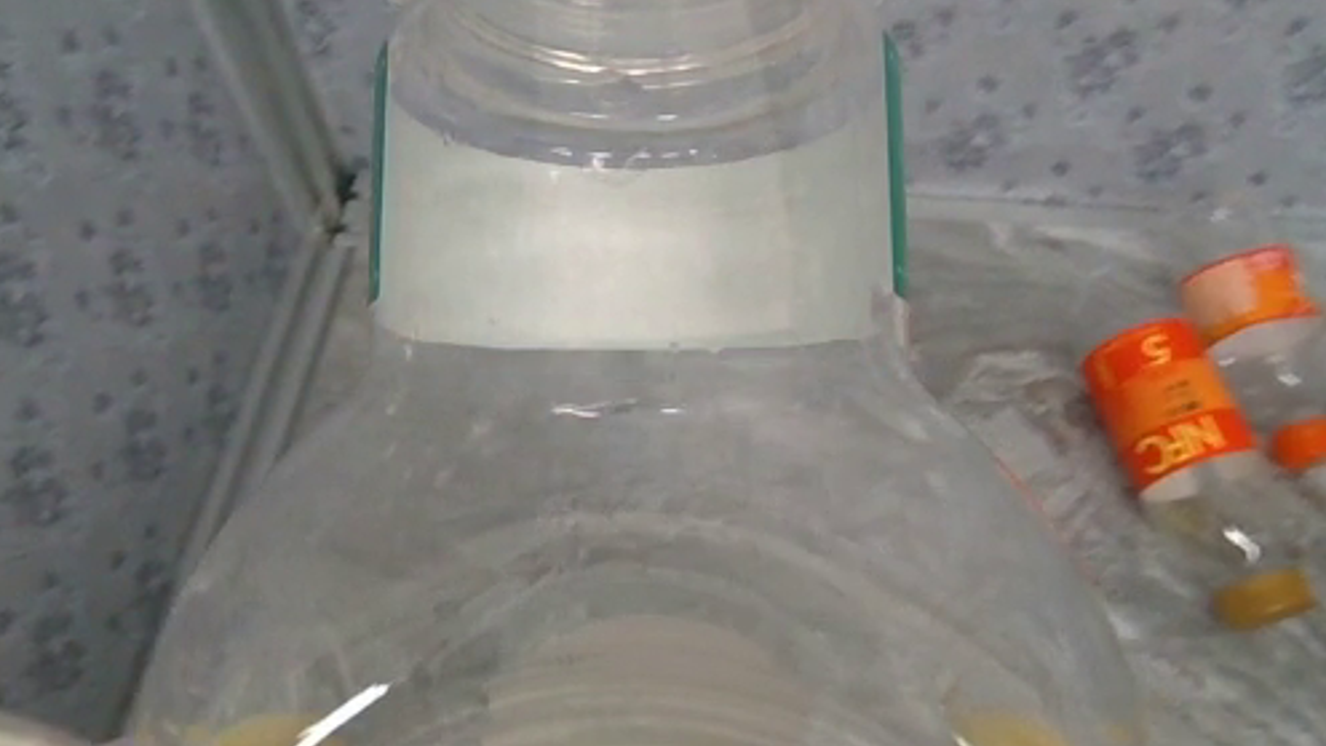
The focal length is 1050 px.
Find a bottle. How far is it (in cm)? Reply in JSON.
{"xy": [1201, 477], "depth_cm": 50.4}
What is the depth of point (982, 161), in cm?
65.2
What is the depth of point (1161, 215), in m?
0.643
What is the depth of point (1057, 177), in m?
0.654
